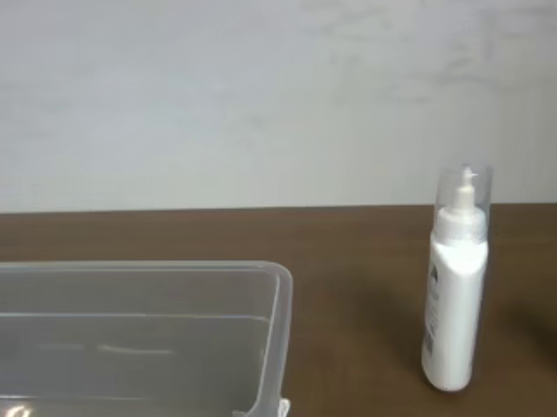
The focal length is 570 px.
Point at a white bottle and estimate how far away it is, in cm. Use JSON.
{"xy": [460, 249], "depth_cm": 30.8}
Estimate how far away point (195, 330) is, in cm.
32.2
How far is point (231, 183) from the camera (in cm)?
63.8
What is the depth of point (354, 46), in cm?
55.7
